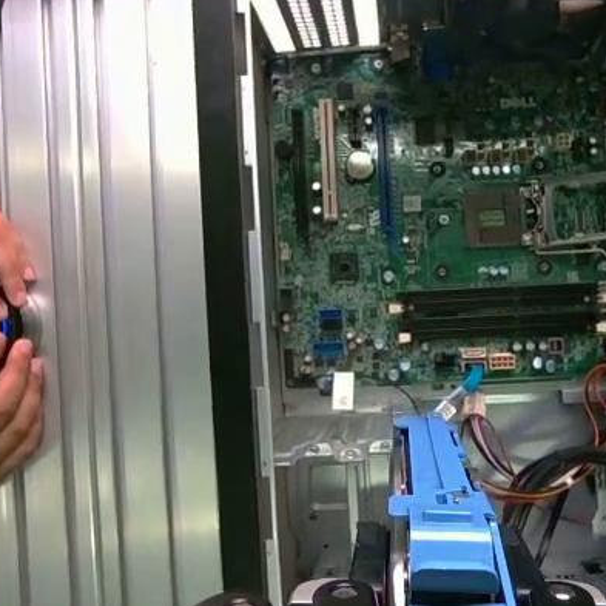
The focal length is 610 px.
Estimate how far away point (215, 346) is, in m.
0.293
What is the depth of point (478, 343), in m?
0.444
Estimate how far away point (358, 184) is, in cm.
44.4
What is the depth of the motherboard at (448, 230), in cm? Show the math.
Real span ≈ 21.8 cm
Endpoints: (444, 80), (453, 379)
Span in the image = √((453 - 444)² + (379 - 80)²) = 299 px
Depth = focal length · real span / span in the image = 610 · 21.8 / 299 = 44.5 cm
